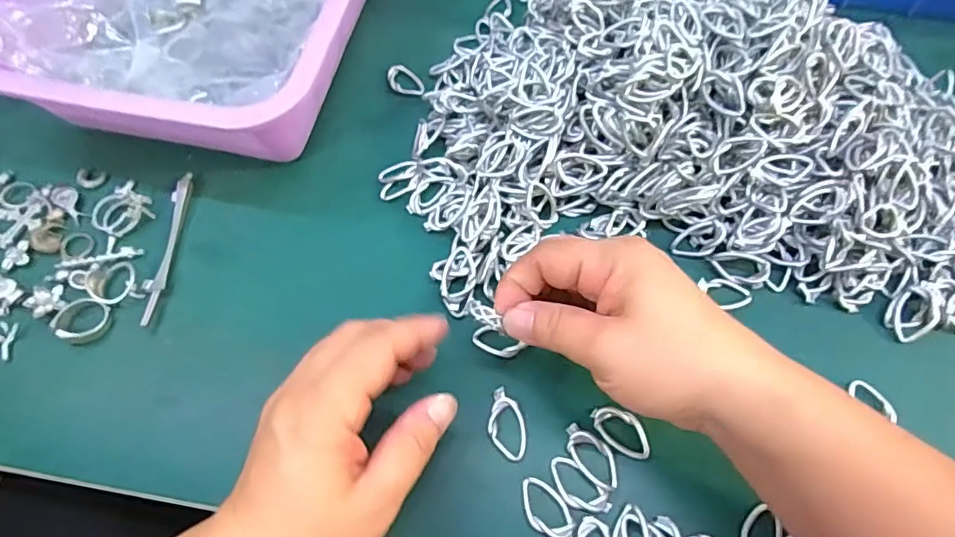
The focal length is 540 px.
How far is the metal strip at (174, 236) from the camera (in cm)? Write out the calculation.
Edge pixels: (188, 172), (146, 326)
Physical size: about 9.6 cm
Size in pixels = sqrt((188 - 146)^2 + (326 - 172)^2) = 160 px
Depth = focal length * physical size / size in pixels = 540 * 9.6 / 160 = 32.4 cm
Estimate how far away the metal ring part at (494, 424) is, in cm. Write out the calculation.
Edge pixels: (501, 386), (510, 460)
Physical size: about 3.9 cm
Size in pixels = sqrt((510 - 501)^2 + (460 - 386)^2) = 75 px
Depth = focal length * physical size / size in pixels = 540 * 3.9 / 75 = 28.1 cm
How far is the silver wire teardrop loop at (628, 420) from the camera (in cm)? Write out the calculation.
Edge pixels: (591, 412), (650, 454)
Physical size: about 3.7 cm
Size in pixels = sqrt((650 - 591)^2 + (454 - 412)^2) = 72 px
Depth = focal length * physical size / size in pixels = 540 * 3.7 / 72 = 27.8 cm
